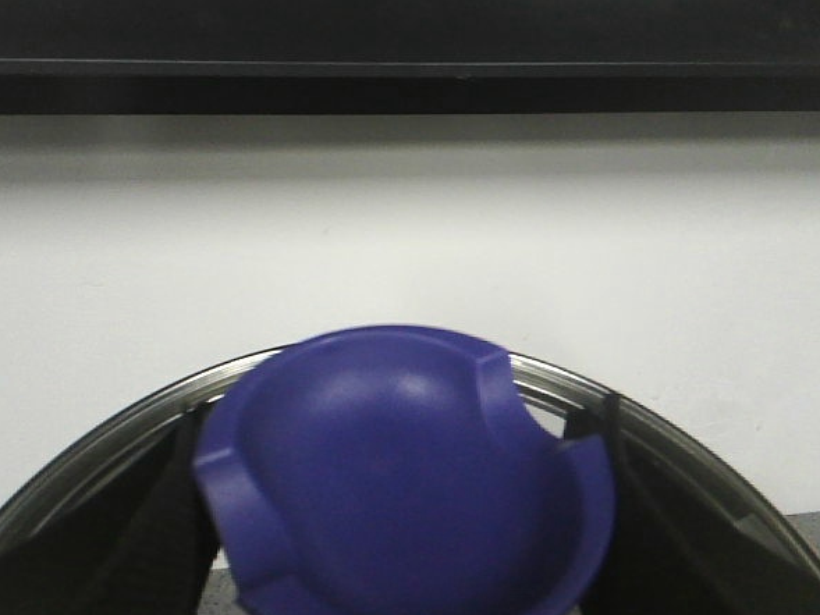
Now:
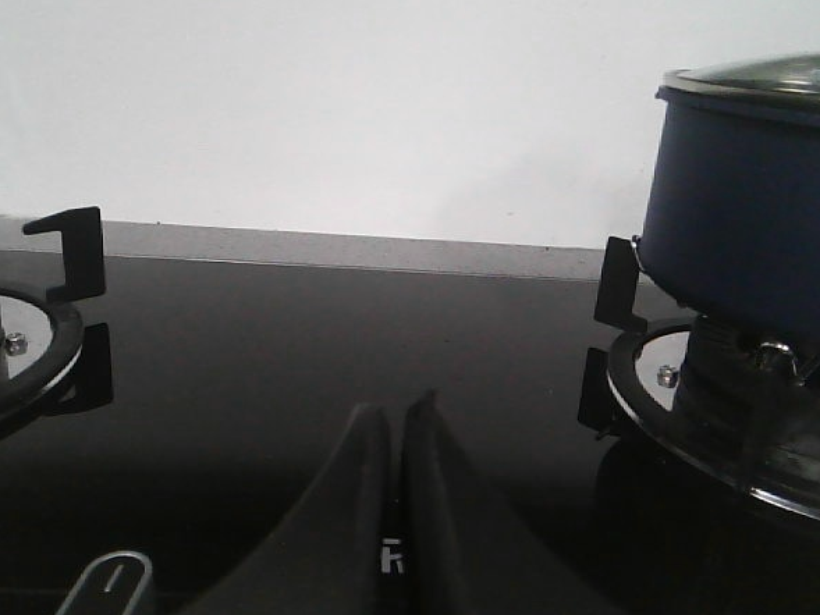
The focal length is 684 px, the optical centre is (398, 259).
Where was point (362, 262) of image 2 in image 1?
out of view
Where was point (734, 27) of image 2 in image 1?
[679, 298]
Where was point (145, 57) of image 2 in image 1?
out of view
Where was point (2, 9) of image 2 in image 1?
out of view
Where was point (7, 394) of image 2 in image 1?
out of view
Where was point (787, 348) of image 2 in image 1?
out of view
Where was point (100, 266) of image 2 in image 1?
out of view
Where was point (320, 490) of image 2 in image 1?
on the gripper
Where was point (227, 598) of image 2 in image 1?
on the gripper
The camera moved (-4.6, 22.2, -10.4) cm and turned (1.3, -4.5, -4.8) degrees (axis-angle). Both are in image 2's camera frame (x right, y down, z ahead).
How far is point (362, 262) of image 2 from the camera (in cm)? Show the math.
Same point in image 1: out of view, so can't triangulate
Estimated depth ≈ 49.9 cm
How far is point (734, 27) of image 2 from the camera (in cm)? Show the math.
Same point in image 1: (679, 298)
Lens distortion: small
With the camera's turn undone = (679, 298) rotated by (-1.3, 4.5, 4.8) degrees = (739, 342)
Parallax in y = 342 - 27 = 315 px
Pixels from centre = 342 - 259 = 83 px
Depth = (focal length × move down - pixels from centre × move ahead) / parallax = (684 × 22.2 - 83 × (-10.4)) / 315 = (15184.8 - (-863.2)) / 315 = 16048 / 315 = 50.9 cm
